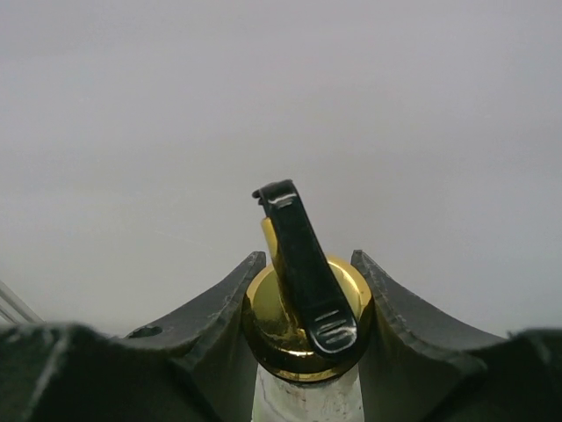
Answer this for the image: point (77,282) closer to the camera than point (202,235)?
no
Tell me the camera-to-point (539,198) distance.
39.4cm
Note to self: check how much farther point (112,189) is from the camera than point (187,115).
9.3cm
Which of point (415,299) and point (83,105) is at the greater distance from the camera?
point (83,105)
